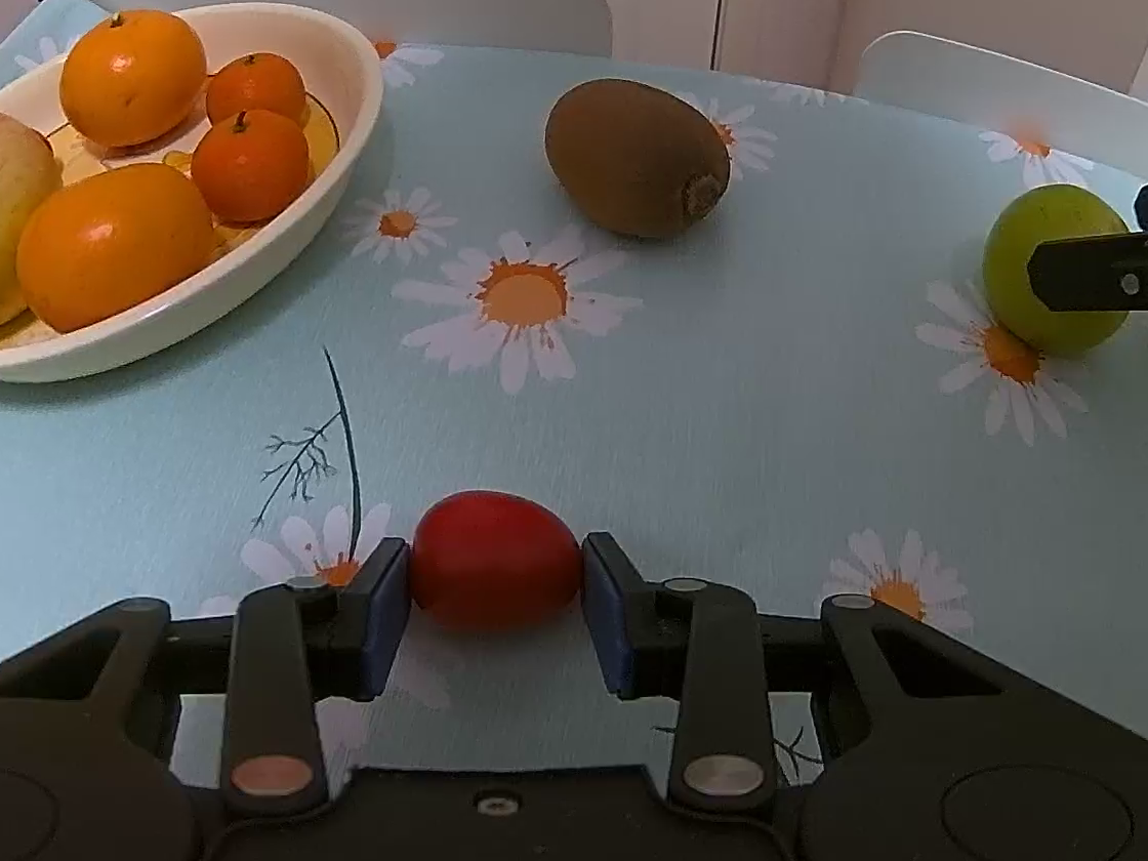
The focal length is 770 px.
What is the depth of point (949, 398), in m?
0.192
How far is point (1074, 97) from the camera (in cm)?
23.8
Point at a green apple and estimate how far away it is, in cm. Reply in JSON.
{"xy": [1052, 210], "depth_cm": 17.7}
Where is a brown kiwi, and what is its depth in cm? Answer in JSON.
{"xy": [637, 155], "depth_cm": 21.3}
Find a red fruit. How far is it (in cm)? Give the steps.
Pixel: (494, 562)
Edge pixels: (495, 492), (495, 629)
Span in pixels = 629 − 492 = 137 px
Physical span ≈ 2.7 cm
Distance from the camera = focal length × physical span / span in pixels = 770 × 2.7 / 137 = 15.2 cm
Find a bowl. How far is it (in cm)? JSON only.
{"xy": [340, 67], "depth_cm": 25.8}
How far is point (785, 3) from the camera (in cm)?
103.1
